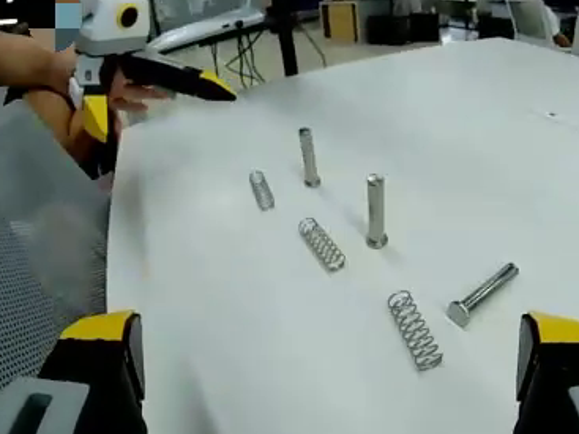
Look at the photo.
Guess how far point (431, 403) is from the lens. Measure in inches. 5.5 in.
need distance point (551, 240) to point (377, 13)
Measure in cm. 515.0 cm.
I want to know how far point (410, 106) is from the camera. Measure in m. 0.431 m.
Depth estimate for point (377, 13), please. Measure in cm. 420.1 cm.
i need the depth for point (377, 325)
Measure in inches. 7.3 in.
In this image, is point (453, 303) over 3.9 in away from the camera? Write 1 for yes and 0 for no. 1
